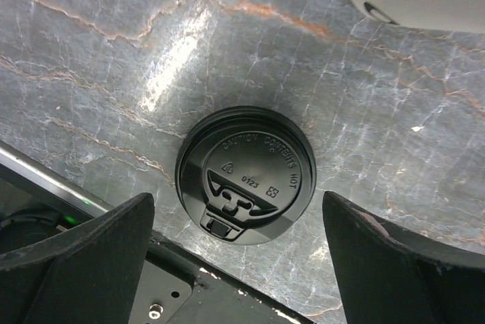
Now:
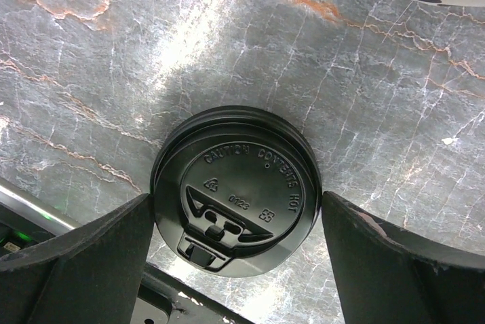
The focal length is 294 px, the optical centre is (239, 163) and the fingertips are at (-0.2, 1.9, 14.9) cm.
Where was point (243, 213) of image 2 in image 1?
[253, 191]
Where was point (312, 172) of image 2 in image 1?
[308, 155]
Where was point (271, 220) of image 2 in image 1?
[276, 195]
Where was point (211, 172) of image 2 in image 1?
[228, 157]
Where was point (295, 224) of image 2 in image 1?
[295, 198]
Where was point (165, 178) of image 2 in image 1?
[192, 163]
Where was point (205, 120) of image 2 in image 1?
[224, 116]
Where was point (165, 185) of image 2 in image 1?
[191, 169]
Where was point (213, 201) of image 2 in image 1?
[229, 181]
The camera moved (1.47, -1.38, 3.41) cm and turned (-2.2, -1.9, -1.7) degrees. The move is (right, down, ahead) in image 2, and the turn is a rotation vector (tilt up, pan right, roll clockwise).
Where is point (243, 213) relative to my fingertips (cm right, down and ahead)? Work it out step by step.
Match in image 1: (253, 191)
Lens distortion: small
Corrected for the turn = (253, 191) rotated by (2.2, 1.9, 1.7) degrees = (262, 180)
Shift in y = 180 − 213 = -33 px
Pixels from centre = 180 − 163 = 17 px
Depth = (focal length × move down − pixels from centre × move ahead) ÷ shift = (294 × (-1.38) − 17 × 3.41) ÷ (-33) = (-405.72 − 57.97) ÷ (-33) = -463.69 ÷ (-33) = 14.1 cm
Right of the camera = (x − centre x) × depth ÷ focal length = (243 − 239) × 14.1 ÷ 294 = 0.2 cm
Down from the camera = (y − centre y) × depth ÷ focal length = (213 − 163) × 14.1 ÷ 294 = 2.4 cm
Offset = (right, down, depth) − fingertips = (0.2, 2.4, 14.1) − (-0.2, 1.9, 14.9) = (0.4, 0.5, -0.8) cm
Between the fingers? yes
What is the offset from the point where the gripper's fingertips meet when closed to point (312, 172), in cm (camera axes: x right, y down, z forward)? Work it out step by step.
Match in image 1: (308, 155)
Lens distortion: small
Corrected for the turn = (308, 155) rotated by (2.2, 1.9, 1.7) degrees = (319, 146)
Shift in y = 146 − 172 = -26 px
Pixels from centre = 146 − 163 = -17 px
Depth = (focal length × move down − pixels from centre × move ahead) ÷ shift = (294 × (-1.38) − (-17) × 3.41) ÷ (-26) = (-405.72 − (-57.97)) ÷ (-26) = -347.75 ÷ (-26) = 13.4 cm
Right of the camera = (x − centre x) × depth ÷ focal length = (312 − 239) × 13.4 ÷ 294 = 3.3 cm
Down from the camera = (y − centre y) × depth ÷ focal length = (172 − 163) × 13.4 ÷ 294 = 0.4 cm
Offset = (right, down, depth) − fingertips = (3.3, 0.4, 13.4) − (-0.2, 1.9, 14.9) = (3.5, -1.5, -1.5) cm
Between the fingers? no
